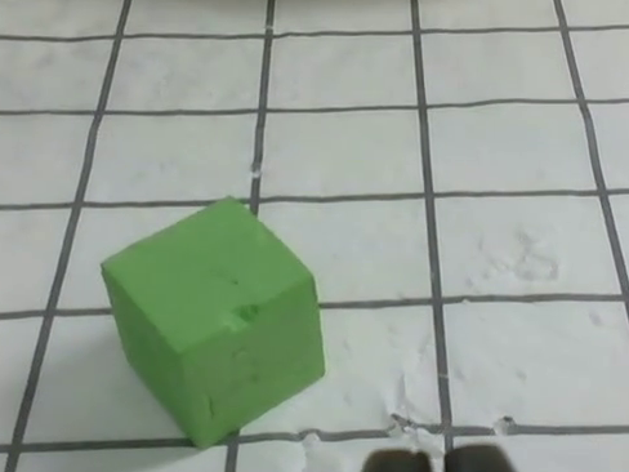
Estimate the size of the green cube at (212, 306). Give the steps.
Real size ≈ 4.8 cm
Endpoints: (163, 229), (277, 406)
Size in pixels = √((277 - 163)² + (406 - 229)²) = 211 px
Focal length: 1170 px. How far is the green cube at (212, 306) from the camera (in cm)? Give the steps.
Distance = focal length × real size / size in pixels = 1170 × 4.8 / 211 = 26.6 cm
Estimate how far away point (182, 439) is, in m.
0.266
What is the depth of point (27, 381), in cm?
27.8
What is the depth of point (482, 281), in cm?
30.0
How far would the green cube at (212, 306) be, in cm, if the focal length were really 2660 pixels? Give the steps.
Distance = focal length × real size / size in pixels = 2660 × 4.8 / 211 = 60.5 cm
